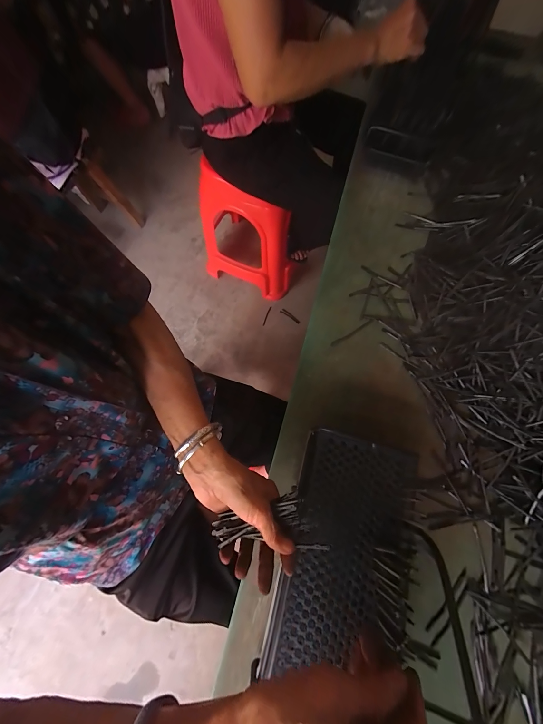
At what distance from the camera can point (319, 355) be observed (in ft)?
1.578

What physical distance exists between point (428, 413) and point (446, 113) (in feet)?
1.879

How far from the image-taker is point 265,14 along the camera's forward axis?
0.432 m

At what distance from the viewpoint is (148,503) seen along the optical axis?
0.370m

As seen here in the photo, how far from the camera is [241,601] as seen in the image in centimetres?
37.7

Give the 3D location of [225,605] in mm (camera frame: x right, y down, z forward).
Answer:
(-80, 422, 459)

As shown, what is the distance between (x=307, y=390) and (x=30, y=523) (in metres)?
0.364

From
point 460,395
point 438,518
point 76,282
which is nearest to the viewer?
point 76,282

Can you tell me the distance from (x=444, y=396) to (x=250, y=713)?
455 mm

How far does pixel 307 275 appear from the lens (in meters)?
1.199

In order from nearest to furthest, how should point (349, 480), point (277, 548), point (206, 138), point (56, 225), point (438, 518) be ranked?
point (56, 225) < point (277, 548) < point (349, 480) < point (438, 518) < point (206, 138)

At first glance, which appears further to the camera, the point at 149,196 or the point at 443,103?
the point at 149,196

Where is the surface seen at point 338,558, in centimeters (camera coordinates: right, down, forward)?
(8.1, 23.7, 31.9)

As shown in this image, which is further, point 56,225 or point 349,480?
point 349,480

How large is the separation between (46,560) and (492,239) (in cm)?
84.2

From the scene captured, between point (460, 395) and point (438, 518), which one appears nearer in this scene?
point (438, 518)

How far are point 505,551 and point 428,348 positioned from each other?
32.6 centimetres

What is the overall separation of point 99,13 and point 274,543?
204.0 centimetres

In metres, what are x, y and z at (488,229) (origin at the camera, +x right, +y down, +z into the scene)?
(0.403, -0.245, 0.493)

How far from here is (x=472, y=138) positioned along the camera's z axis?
56.8cm

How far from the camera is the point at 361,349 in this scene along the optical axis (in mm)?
486

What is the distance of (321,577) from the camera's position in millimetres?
313

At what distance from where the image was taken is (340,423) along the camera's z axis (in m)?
0.439
